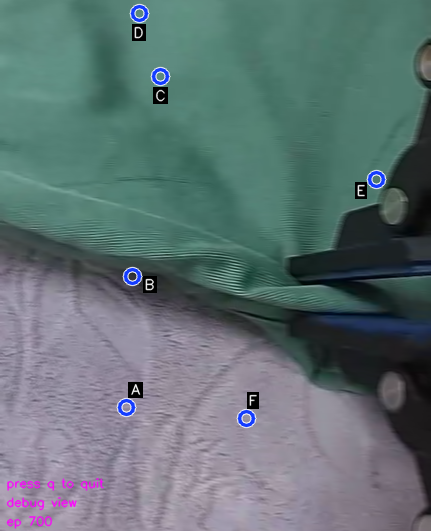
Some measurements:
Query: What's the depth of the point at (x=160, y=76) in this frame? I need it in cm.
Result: 15.1 cm.
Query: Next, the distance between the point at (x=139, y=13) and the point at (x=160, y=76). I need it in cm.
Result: That's roughly 4.0 cm.
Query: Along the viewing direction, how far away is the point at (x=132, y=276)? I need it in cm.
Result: Roughly 13.9 cm from the viewpoint.
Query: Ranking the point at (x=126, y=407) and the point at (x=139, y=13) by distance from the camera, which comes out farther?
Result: The farther one is the point at (x=139, y=13).
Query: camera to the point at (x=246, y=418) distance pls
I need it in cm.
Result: I'd say 11.9 cm.
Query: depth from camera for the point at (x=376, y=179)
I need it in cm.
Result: Somewhere near 13.2 cm.
